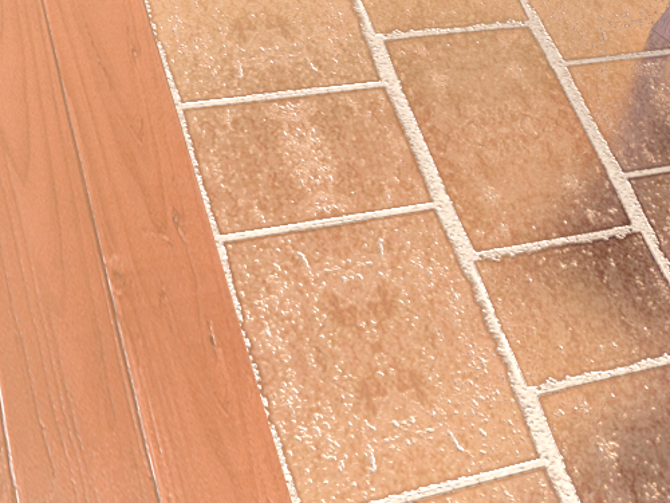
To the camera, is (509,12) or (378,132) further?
(509,12)

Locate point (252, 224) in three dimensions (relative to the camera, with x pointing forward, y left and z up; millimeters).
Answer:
(2097, 143, 48)

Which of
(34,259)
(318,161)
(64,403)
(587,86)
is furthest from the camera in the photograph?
(587,86)

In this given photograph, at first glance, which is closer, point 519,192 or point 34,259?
point 34,259

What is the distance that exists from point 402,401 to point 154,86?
76cm

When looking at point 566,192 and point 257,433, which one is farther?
point 566,192

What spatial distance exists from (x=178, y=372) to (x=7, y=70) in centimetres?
68

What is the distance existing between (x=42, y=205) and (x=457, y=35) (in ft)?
3.06

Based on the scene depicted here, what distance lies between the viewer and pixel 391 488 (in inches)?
73.5

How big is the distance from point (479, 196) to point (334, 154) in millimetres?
283

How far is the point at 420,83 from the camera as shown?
2.36 m

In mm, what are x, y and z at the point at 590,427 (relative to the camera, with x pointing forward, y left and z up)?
(1991, -428, -293)

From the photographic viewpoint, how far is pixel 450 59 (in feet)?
7.91

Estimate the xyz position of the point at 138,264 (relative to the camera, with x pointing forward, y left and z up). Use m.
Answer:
(2.01, 0.32, -0.02)

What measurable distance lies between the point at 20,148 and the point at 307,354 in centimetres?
62

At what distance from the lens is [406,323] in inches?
80.2

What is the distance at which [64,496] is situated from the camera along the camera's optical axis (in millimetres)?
1775

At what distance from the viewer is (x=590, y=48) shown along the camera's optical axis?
2506 mm

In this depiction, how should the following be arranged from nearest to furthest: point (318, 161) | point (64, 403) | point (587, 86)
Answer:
1. point (64, 403)
2. point (318, 161)
3. point (587, 86)

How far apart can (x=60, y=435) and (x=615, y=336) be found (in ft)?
3.12

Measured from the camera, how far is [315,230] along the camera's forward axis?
211cm

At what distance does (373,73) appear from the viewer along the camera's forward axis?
235 centimetres

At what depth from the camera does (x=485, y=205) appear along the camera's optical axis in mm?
2212
